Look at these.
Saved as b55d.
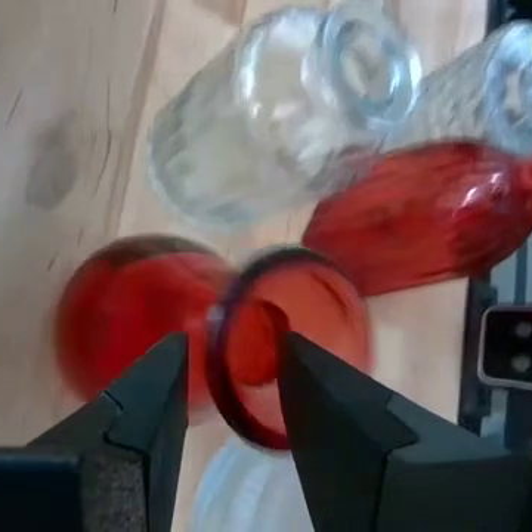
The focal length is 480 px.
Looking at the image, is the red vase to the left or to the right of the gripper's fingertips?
right
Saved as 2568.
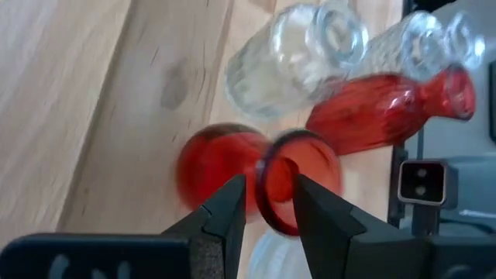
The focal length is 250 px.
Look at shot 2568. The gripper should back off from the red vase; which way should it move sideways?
left
